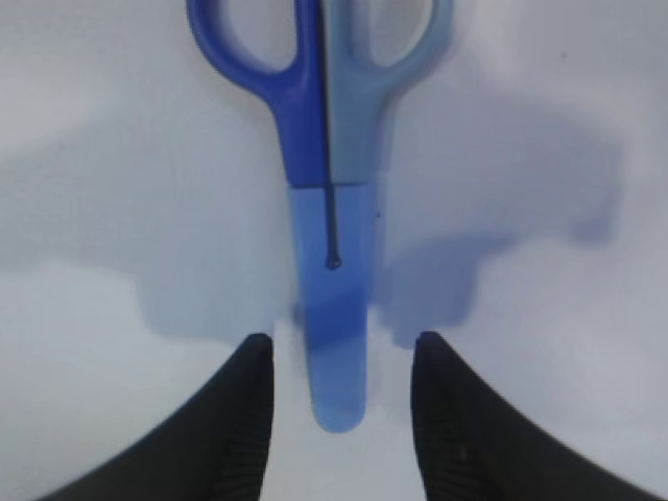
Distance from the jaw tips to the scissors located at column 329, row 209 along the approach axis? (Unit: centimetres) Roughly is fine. approx. 1 centimetre
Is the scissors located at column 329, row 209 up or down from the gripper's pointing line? up
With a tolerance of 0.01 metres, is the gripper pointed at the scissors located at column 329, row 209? no
